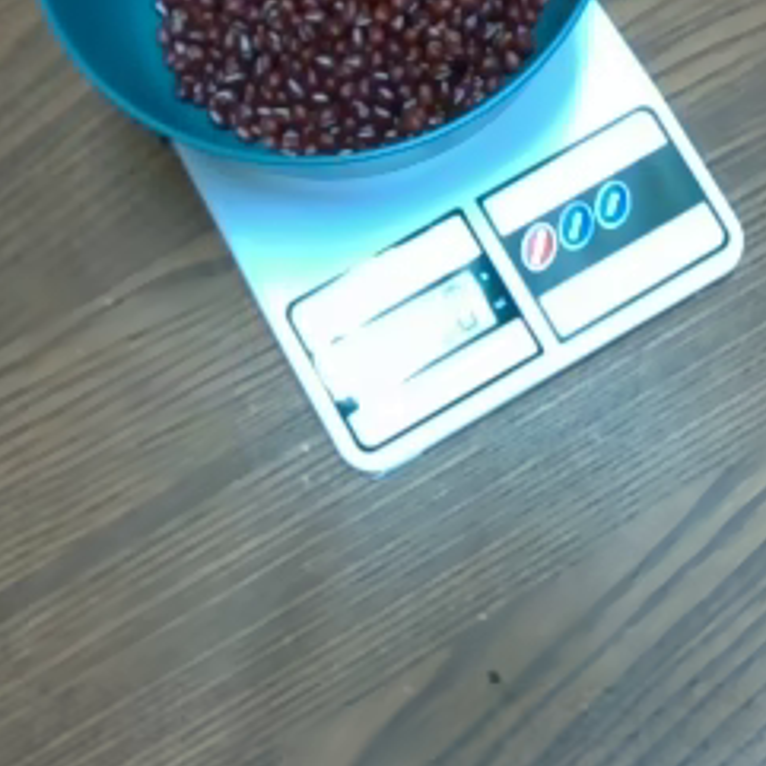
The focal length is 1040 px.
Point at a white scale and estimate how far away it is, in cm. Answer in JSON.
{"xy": [452, 271], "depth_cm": 34.2}
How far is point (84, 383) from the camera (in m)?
0.36
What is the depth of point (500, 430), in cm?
34.6
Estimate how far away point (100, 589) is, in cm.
33.9
